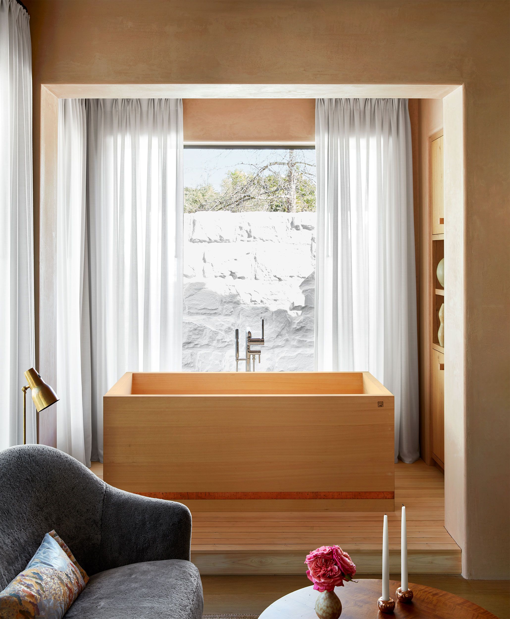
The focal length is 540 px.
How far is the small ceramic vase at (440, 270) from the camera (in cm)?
358.8
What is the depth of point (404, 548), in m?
1.533
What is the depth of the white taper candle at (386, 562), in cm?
150.2
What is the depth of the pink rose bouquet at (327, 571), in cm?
146.6
